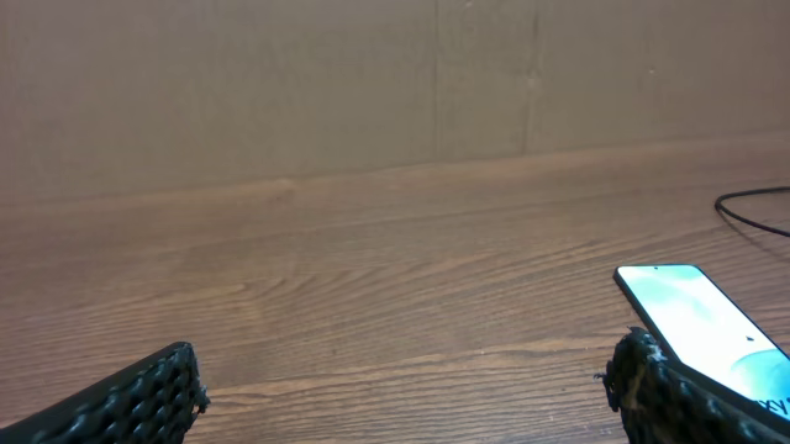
Query: Is 13 cm more than the distance from the fingertips to the phone @ (706, 332)? (yes/no)
Result: no
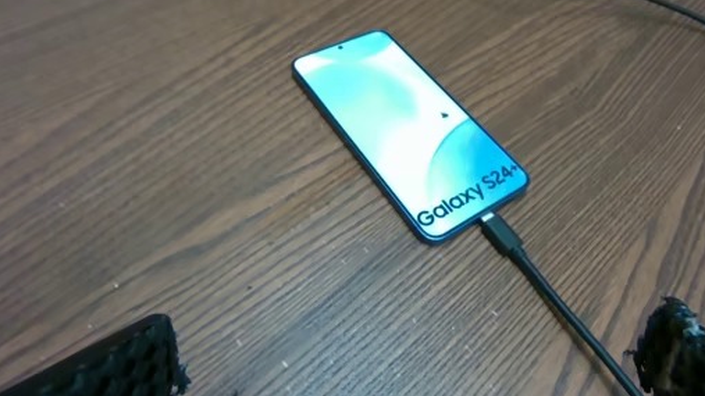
Query: Is 40 cm more than the distance from the fingertips to the phone @ (447, 174)? (yes/no)
Result: yes
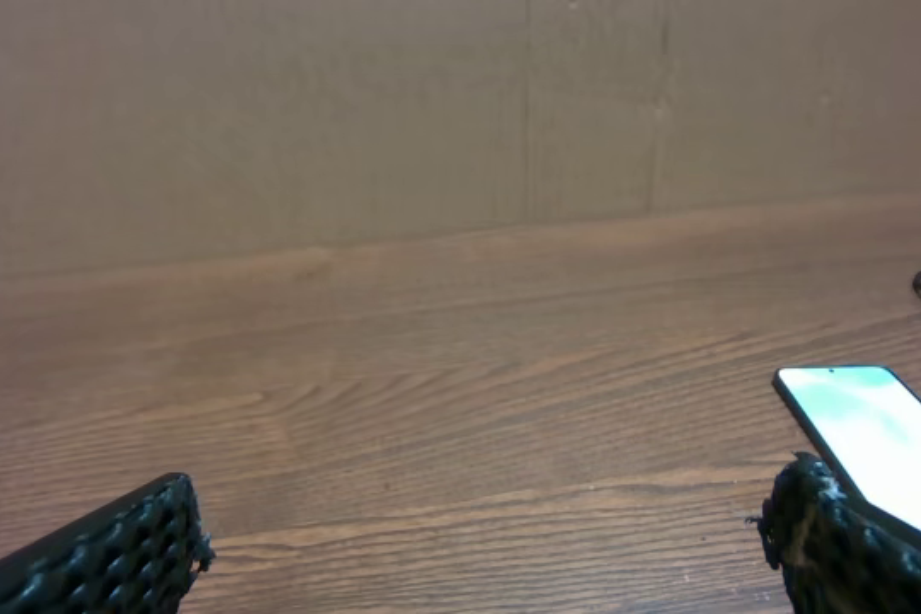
Query: Is 17 cm more than the distance from the fingertips to the phone @ (897, 454)? (yes/no)
Result: no
